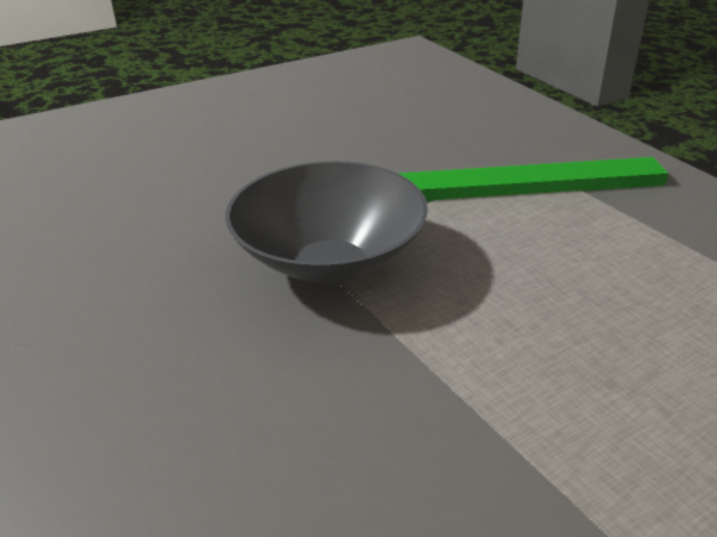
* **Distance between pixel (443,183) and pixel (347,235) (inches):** 4.4
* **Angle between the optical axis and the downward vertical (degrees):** 55
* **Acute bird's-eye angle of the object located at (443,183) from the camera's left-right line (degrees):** 5
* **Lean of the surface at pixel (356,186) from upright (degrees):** 38
